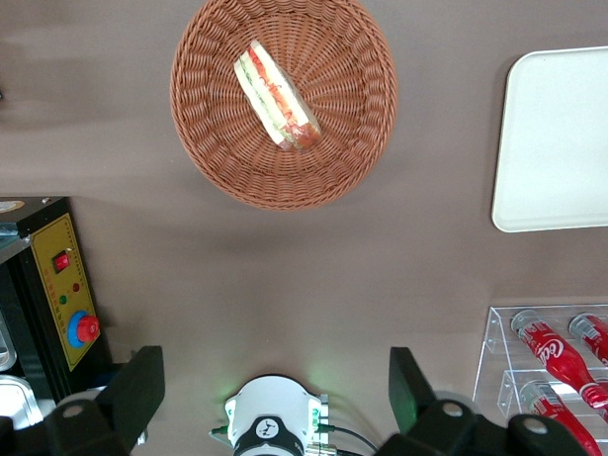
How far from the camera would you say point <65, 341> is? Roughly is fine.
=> 58 centimeters.
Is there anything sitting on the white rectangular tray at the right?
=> No, it's empty
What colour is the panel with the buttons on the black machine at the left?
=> Yellow
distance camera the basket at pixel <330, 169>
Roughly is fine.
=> 56 centimeters.
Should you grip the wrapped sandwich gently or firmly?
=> Gently
